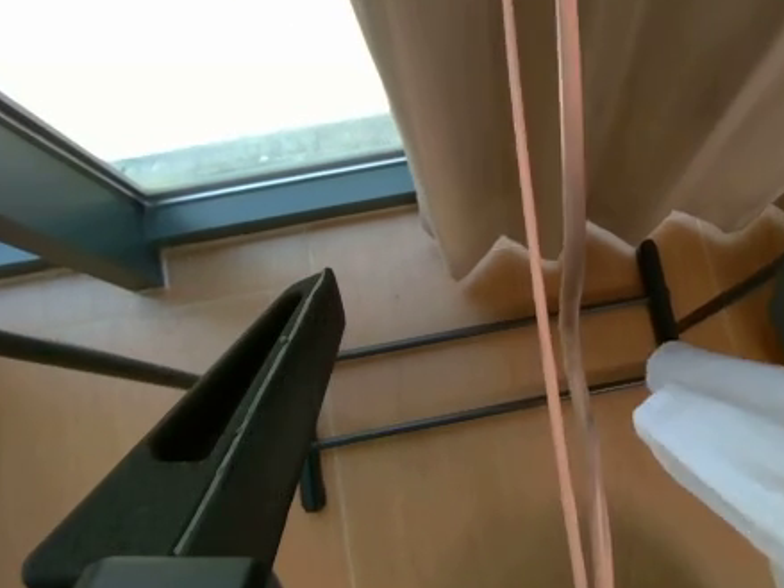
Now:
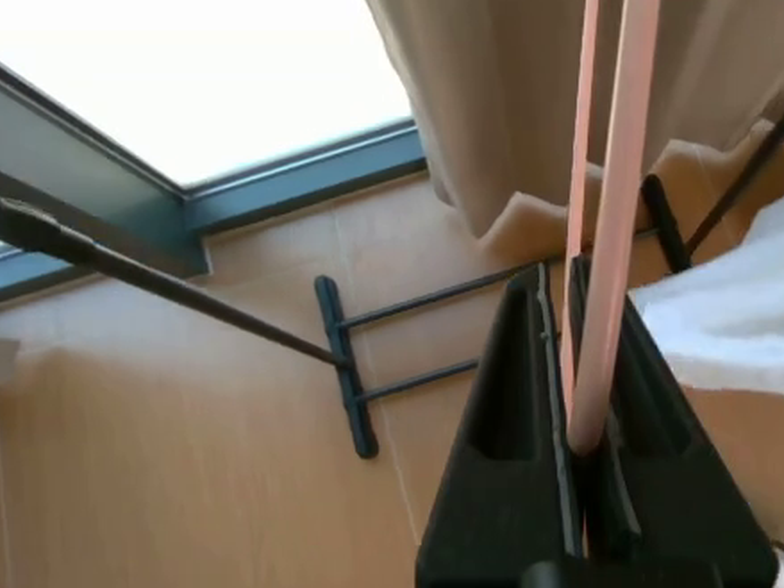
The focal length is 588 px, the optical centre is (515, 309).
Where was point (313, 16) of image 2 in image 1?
[308, 37]
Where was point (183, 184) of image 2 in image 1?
[145, 190]
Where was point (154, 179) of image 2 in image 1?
[110, 182]
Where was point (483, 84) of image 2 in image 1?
[485, 142]
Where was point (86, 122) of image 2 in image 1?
[40, 117]
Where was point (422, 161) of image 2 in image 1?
[411, 196]
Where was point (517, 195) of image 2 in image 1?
[502, 240]
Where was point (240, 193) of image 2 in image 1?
[210, 206]
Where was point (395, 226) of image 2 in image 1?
[373, 260]
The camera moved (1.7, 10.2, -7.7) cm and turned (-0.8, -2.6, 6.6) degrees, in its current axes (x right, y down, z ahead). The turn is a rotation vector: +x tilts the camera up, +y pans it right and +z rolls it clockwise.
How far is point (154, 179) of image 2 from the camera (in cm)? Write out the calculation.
In image 1: (110, 182)
Lens distortion: small
With the camera's turn undone = (110, 182) rotated by (0.8, 2.6, -6.6) degrees = (135, 222)
Disparity in y = 222 − 179 = 43 px
Pixels from centre = 222 − 309 = -87 px
Depth = (focal length × move down − pixels from centre × move ahead) / disparity = (588 × 10.2 − (-87) × (-7.7)) / 43 = (5997.6 − 669.9) / 43 = 5327.7 / 43 = 123.9 cm
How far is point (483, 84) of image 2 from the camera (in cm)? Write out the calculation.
In image 1: (485, 142)
Lens distortion: small
With the camera's turn undone = (485, 142) rotated by (0.8, 2.6, -6.6) degrees = (492, 136)
Disparity in y = 136 − 84 = 52 px
Pixels from centre = 136 − 309 = -173 px
Depth = (focal length × move down − pixels from centre × move ahead) / disparity = (588 × 10.2 − (-173) × (-7.7)) / 52 = (5997.6 − 1332.1) / 52 = 4665.5 / 52 = 89.7 cm
